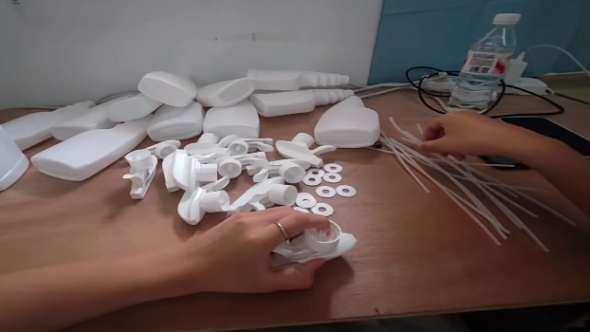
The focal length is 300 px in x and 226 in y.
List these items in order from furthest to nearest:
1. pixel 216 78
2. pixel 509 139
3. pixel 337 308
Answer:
pixel 216 78
pixel 509 139
pixel 337 308

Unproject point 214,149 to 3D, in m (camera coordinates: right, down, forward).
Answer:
(-0.119, -0.032, 0.430)

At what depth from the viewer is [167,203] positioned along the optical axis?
377 mm

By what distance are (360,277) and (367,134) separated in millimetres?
248

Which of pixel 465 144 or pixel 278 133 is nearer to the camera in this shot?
pixel 465 144

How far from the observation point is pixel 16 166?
1.381ft

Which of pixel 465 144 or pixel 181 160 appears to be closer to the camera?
pixel 465 144

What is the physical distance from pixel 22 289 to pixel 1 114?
64.3 centimetres

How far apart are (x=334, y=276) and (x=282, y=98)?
0.395 m

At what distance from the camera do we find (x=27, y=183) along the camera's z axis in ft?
1.370

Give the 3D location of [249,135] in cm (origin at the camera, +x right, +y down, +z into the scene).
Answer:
(-7.6, -6.7, 48.8)

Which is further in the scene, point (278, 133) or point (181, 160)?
point (278, 133)

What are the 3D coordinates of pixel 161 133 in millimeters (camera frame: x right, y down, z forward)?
(-228, -73, 486)

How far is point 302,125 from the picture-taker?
57.2 cm

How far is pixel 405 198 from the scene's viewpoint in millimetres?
395

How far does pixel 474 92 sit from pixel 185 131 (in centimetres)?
51.6

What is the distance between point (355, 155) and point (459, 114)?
0.154m

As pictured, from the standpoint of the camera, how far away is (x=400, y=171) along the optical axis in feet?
1.441

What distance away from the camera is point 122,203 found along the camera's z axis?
0.379 meters

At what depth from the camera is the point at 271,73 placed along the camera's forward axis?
0.593 meters

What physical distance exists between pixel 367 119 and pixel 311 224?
11.27 inches

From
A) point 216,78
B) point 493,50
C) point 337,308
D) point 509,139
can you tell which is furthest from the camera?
point 216,78

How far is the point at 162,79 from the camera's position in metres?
0.464
